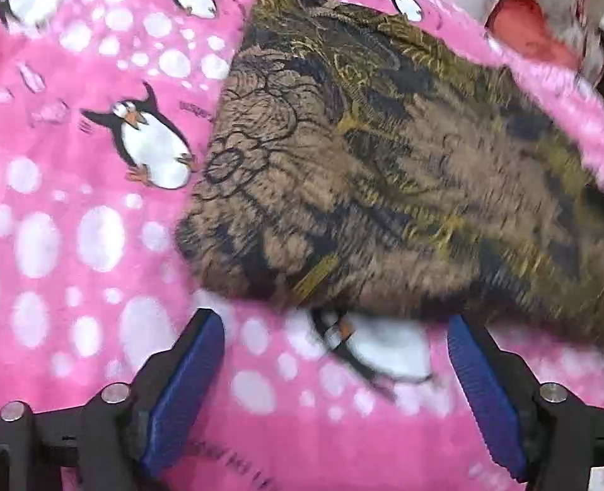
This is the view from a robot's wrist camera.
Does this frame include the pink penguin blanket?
yes
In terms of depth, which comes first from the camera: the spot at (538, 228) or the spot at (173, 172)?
spot at (173, 172)
